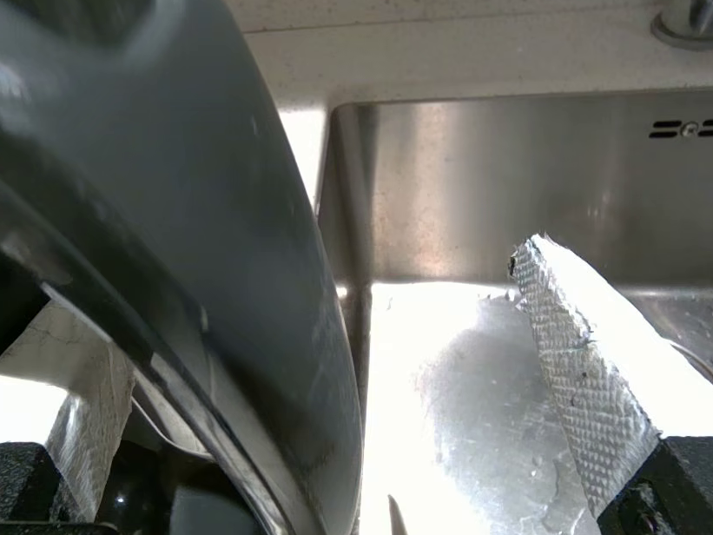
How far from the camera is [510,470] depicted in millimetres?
455

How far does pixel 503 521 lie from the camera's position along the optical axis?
43.3cm

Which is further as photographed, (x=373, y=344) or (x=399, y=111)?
(x=373, y=344)

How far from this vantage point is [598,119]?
401 millimetres

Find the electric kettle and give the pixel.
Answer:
(13,168)

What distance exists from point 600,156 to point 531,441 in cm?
22.5

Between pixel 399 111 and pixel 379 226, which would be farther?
pixel 379 226

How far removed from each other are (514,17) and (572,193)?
13.5 centimetres

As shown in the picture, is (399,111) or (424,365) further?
(424,365)

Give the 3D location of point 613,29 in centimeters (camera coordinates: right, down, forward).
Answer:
(17.2, -16.2, 41.0)

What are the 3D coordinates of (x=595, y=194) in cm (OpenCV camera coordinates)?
(17.8, -5.4, 45.1)

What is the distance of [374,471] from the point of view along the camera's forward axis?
455mm

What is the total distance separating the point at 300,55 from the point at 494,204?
0.188 m

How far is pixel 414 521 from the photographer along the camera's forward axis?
17.05 inches

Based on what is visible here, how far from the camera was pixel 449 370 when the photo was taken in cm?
50.1

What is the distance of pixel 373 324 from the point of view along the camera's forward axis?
0.529m

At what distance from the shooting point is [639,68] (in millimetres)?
397

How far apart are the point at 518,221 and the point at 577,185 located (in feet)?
0.165
